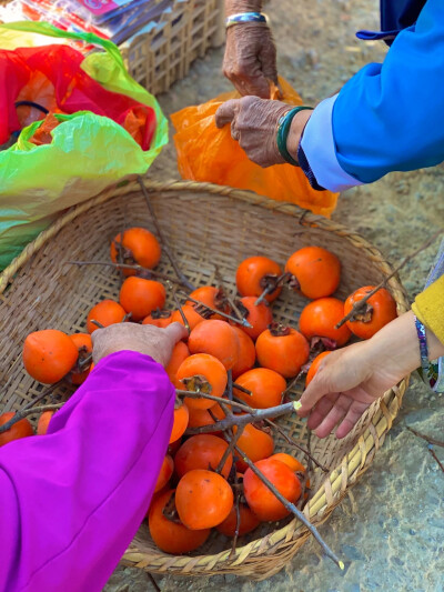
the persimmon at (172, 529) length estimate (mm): 66
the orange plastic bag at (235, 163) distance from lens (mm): 1338
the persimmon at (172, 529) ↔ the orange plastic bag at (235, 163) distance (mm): 527
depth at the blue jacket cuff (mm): 999
